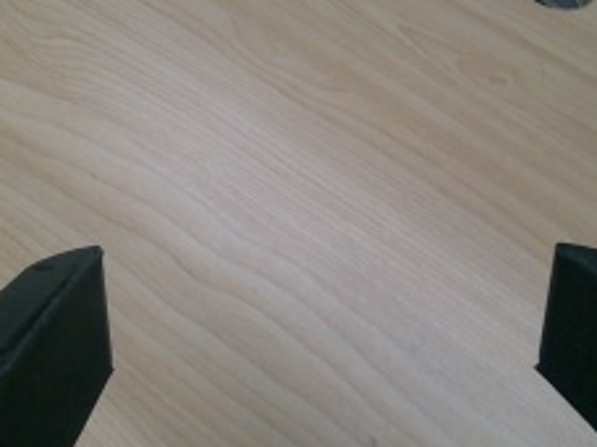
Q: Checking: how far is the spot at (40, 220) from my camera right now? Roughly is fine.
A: About 24 cm.
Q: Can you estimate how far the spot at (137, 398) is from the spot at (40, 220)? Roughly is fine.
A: About 9 cm.
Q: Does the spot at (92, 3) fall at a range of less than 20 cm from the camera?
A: Nope.
